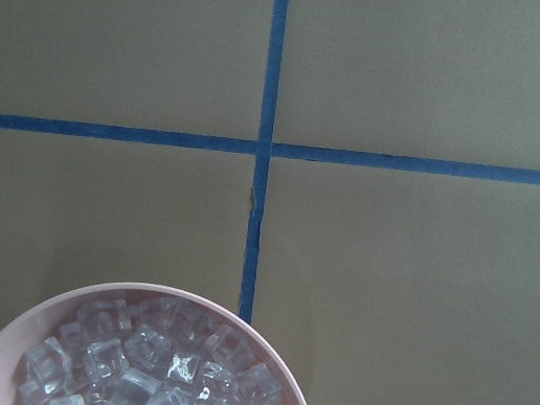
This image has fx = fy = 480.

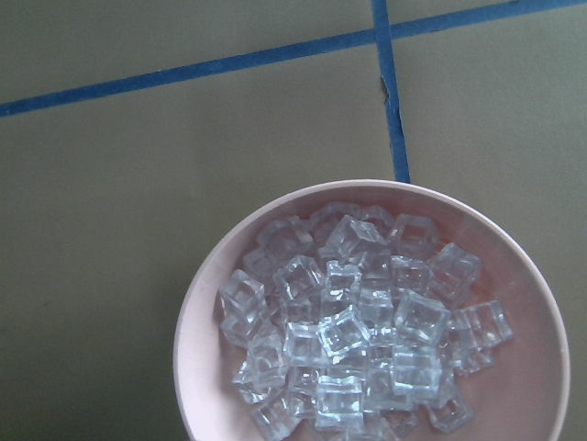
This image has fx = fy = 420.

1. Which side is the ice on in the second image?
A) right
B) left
A
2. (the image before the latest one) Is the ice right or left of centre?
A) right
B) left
B
